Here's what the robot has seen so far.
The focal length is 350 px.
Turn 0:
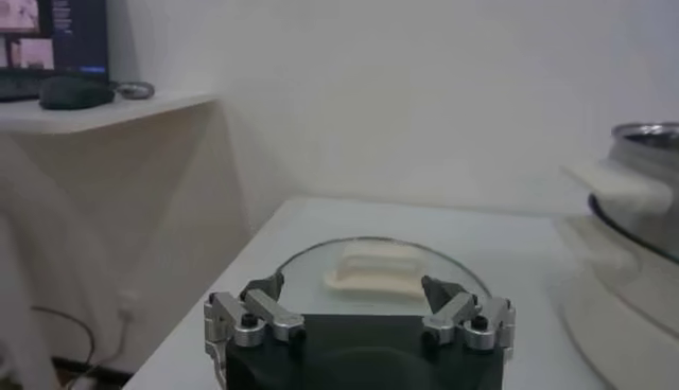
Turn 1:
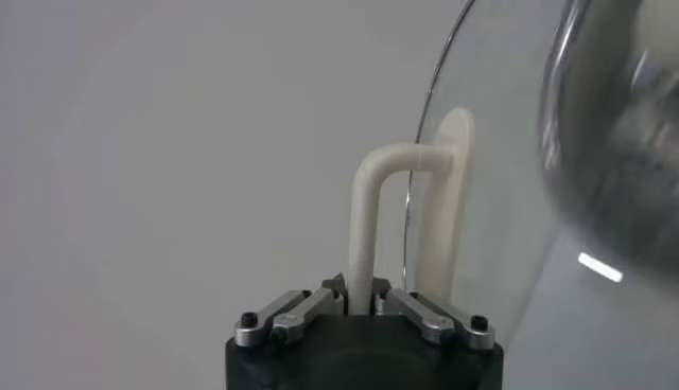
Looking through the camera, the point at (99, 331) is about 62 cm away.
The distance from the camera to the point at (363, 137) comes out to 54 cm.
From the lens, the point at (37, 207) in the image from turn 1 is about 57 cm away.
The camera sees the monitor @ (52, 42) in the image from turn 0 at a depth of 69 cm.
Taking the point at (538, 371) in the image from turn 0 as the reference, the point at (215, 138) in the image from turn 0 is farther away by 40 cm.
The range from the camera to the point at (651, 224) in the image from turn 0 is 27 cm.
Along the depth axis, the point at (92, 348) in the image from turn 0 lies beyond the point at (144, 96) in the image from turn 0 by 52 cm.
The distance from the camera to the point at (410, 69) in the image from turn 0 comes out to 62 cm.
